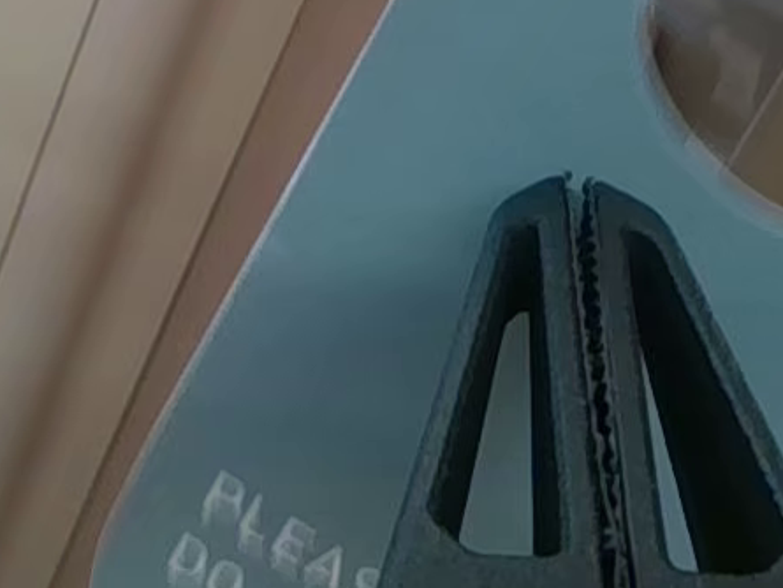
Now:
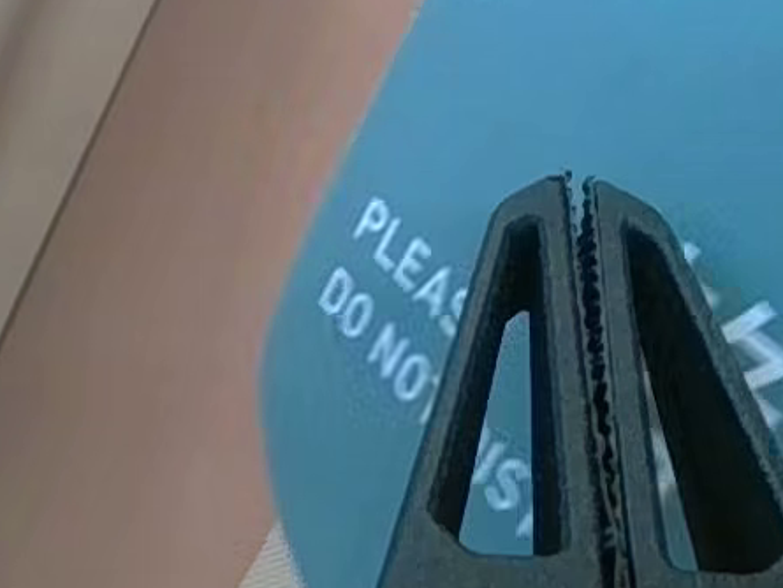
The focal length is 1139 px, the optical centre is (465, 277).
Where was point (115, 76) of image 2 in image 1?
[233, 156]
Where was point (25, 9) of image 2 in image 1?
[161, 106]
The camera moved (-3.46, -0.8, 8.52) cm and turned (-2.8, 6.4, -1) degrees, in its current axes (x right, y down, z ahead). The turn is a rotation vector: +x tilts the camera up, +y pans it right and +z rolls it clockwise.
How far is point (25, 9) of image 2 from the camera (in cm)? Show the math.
In image 1: (161, 106)
Lens distortion: small
Without the rotation = (161, 106) rotated by (2.8, -6.4, 1) degrees = (20, 34)
Shift in y = 34 - 9 = 25 px
Pixels from centre = 34 - 277 = -243 px
Depth = (focal length × move down - pixels from centre × move ahead) / shift = (1139 × (-0.8) - (-243) × 8.52) / 25 = (-911.2 - (-2070.36)) / 25 = 1159.16 / 25 = 46.4 cm
